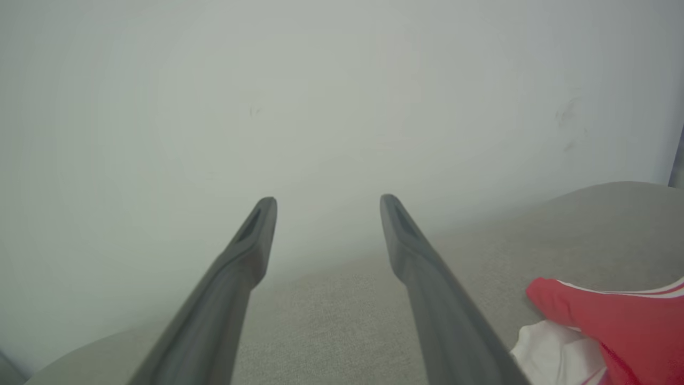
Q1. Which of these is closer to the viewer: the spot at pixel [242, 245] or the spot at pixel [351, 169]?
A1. The spot at pixel [242, 245].

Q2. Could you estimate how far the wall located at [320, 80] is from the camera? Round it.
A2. 49 cm from the camera.

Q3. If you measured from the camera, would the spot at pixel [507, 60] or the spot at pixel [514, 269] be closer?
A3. The spot at pixel [514, 269] sits closer.

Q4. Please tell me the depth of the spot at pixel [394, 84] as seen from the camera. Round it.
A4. 52 cm or so.

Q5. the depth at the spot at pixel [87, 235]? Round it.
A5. I'd estimate 47 cm.

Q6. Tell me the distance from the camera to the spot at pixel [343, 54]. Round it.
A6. 48 cm, roughly.

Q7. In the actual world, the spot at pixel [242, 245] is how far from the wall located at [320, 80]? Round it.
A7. Looks like 46 cm.

